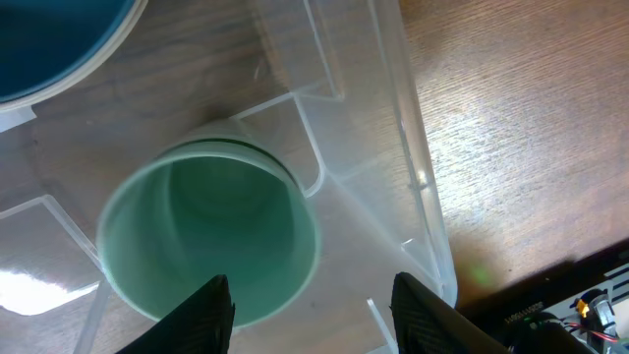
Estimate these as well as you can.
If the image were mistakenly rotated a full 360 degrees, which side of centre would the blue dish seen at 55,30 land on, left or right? left
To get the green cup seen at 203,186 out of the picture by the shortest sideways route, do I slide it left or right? left
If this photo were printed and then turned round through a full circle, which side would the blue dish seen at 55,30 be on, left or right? left
